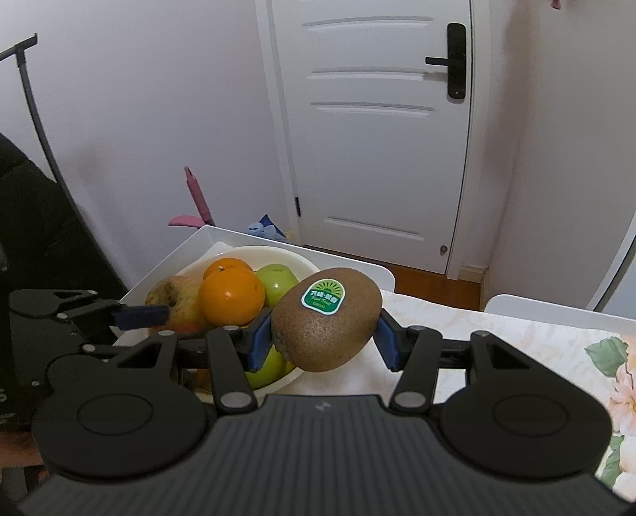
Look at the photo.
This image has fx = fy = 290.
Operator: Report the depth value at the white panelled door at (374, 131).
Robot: 109.2 cm.
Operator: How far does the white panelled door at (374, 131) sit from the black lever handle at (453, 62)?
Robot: 42.4 cm.
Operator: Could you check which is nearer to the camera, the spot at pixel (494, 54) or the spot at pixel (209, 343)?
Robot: The spot at pixel (209, 343).
